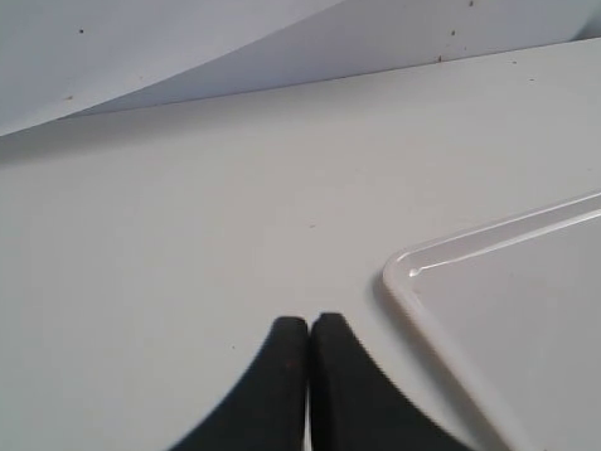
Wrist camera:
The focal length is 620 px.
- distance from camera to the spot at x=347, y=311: 38 centimetres.
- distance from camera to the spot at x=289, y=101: 65 centimetres.
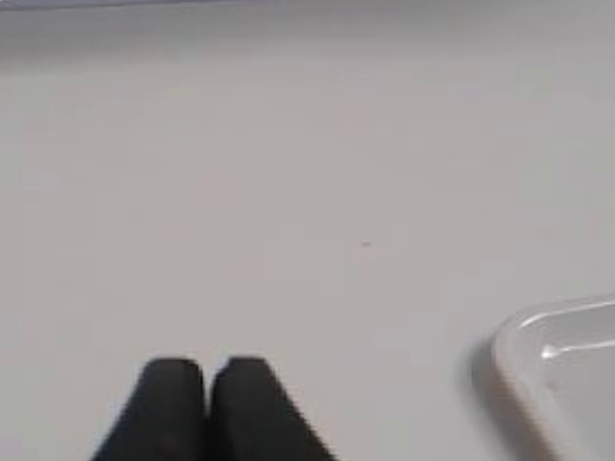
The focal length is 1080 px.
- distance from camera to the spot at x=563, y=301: 44 centimetres.
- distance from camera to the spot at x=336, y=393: 39 centimetres.
